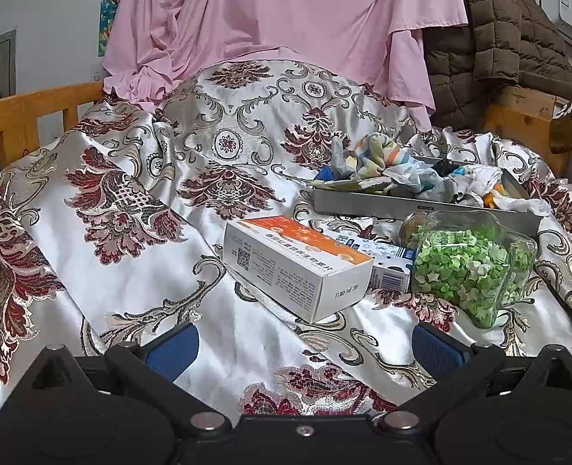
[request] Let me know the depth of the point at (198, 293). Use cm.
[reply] Close to 22.9 centimetres.
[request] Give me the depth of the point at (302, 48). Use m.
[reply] Roughly 1.018 metres.
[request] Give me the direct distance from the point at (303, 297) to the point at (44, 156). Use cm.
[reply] Around 35.8 centimetres, point to point.
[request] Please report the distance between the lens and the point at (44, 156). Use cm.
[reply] The point at (44, 156) sits about 32.8 centimetres away.
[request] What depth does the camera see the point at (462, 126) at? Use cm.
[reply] I'd say 82.2 centimetres.
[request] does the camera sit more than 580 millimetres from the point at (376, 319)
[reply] no
